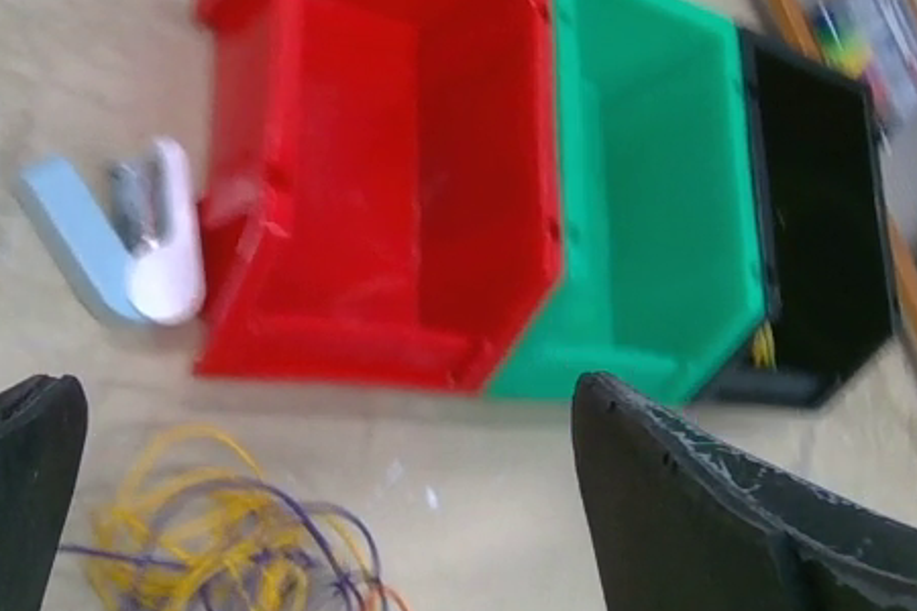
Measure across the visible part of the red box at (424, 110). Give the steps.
Real size ≈ 12.8 cm
Endpoints: (212, 110), (551, 110)
Size in the image = 551 − 212 = 339 px
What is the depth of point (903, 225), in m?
0.606
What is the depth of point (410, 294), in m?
0.375
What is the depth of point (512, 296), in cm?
32.7
